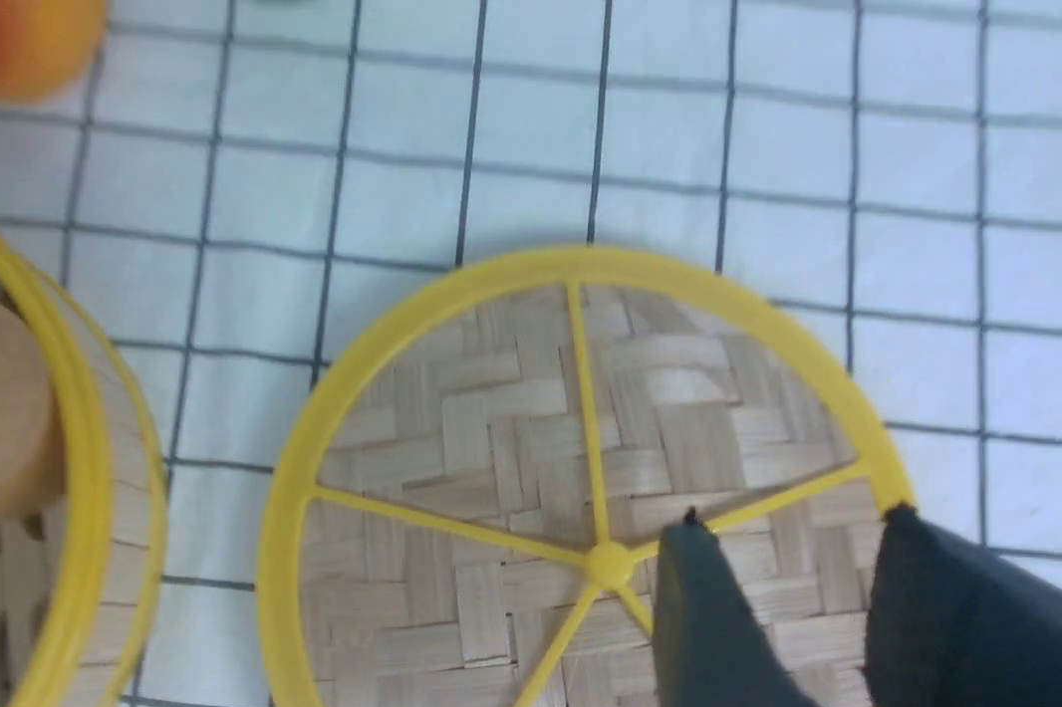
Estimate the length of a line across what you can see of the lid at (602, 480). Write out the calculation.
Physical size ~ 22.0 cm
Opposite edges: (271, 480), (908, 480)
Size in pixels = 908 - 271 = 637 px
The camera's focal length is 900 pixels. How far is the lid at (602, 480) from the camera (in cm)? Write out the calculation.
Depth = focal length * physical size / size in pixels = 900 * 22.0 / 637 = 31.1 cm
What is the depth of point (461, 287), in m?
0.328
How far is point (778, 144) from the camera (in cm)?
35.8
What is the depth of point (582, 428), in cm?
30.2
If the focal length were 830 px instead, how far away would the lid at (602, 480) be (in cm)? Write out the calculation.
Depth = focal length * physical size / size in pixels = 830 * 22.0 / 637 = 28.7 cm
